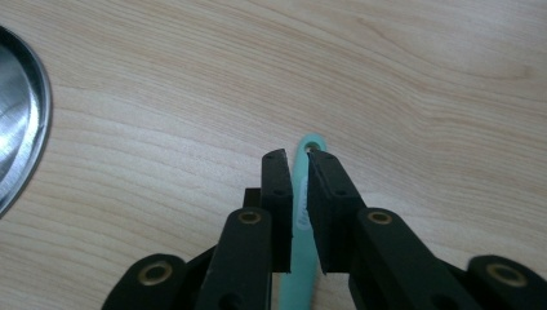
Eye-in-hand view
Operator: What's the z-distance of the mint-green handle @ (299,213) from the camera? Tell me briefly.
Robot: About 12.2 centimetres.
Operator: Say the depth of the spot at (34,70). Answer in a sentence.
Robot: The spot at (34,70) sits about 15.7 centimetres away.
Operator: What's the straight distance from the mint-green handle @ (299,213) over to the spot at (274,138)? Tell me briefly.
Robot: Somewhere around 4.4 centimetres.
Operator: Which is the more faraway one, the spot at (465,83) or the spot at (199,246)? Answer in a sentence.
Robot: The spot at (465,83), it's more distant.
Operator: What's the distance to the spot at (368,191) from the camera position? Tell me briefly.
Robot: 13.9 centimetres from the camera.
